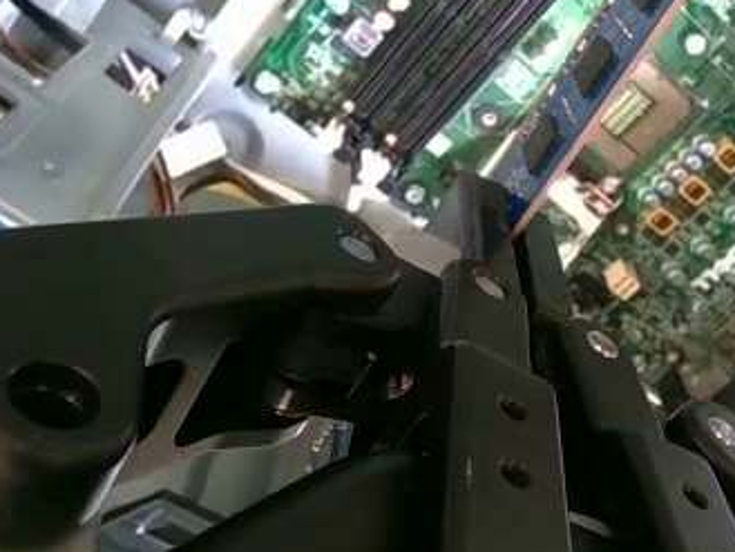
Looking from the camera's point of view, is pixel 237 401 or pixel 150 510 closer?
pixel 237 401

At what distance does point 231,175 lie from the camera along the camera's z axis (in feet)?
1.172

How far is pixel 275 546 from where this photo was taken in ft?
0.240

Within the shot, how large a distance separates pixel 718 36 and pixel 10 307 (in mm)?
299

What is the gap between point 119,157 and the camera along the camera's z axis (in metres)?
0.252

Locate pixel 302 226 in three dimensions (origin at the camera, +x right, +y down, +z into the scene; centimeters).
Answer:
(-0.8, -0.6, 11.0)

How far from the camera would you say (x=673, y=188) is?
346mm

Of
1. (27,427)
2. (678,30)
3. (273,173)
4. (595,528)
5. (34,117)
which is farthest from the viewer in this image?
(273,173)

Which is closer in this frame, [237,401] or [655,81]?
[237,401]

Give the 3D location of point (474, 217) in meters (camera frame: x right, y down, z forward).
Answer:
(0.017, -0.009, 0.138)

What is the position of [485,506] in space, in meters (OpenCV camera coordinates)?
(0.010, 0.020, 0.076)

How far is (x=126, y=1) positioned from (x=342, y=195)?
0.109m

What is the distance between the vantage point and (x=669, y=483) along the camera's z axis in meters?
0.091

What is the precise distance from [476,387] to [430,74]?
0.248 m

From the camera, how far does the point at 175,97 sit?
0.292 metres

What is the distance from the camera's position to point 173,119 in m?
0.279

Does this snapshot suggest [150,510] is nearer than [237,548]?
No

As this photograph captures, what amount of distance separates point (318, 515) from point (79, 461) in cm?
2.1

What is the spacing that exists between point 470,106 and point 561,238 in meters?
0.070

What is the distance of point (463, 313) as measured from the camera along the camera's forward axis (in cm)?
11.0

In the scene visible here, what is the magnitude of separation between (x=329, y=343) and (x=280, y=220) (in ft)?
0.053

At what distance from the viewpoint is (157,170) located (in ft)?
1.068

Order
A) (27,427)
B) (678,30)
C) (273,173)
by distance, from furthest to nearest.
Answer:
1. (273,173)
2. (678,30)
3. (27,427)
